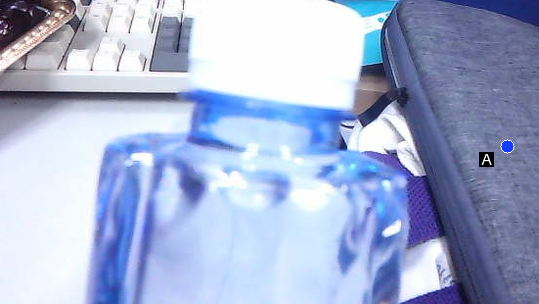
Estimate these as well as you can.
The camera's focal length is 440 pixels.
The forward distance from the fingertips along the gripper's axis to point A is 0.109 metres.
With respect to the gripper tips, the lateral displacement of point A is 0.112 metres right.
